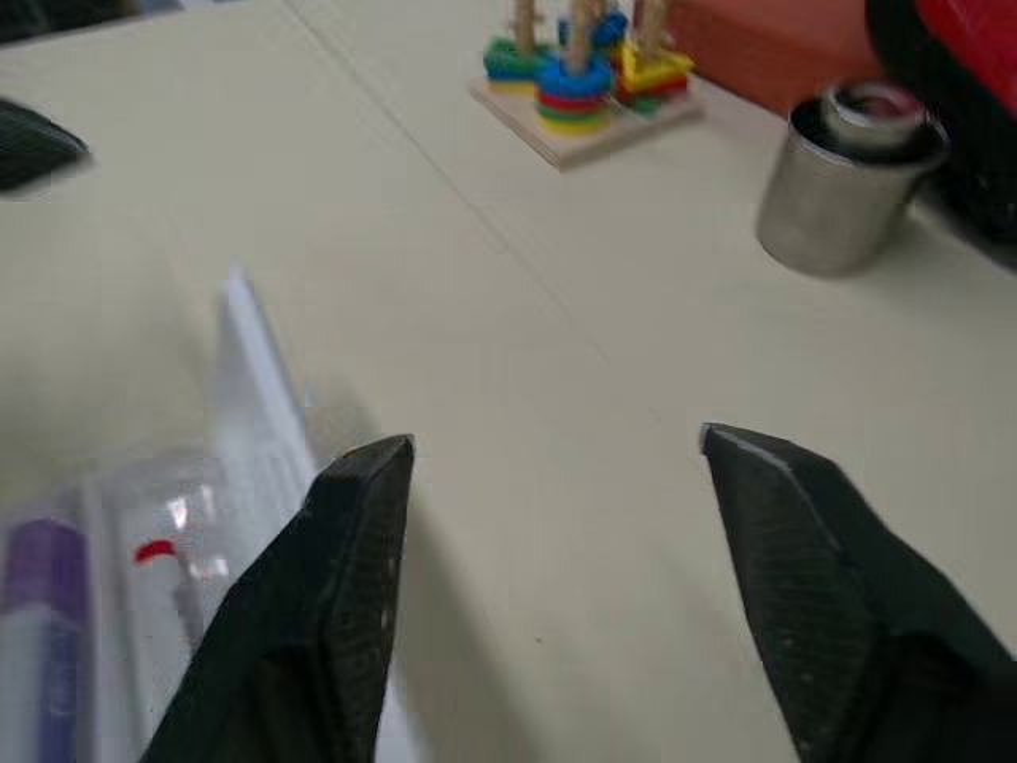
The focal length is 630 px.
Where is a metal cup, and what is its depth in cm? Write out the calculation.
Location: (842, 182)
Edge pixels: (785, 136), (899, 218)
Apparent size = √((899 - 785)² + (218 - 136)²) = 140 px
Actual size ≈ 7.1 cm
Distance from the camera = focal length · actual size / apparent size = 630 · 7.1 / 140 = 31.9 cm
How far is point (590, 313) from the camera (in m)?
0.331
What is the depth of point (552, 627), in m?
0.228
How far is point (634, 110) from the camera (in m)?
0.430
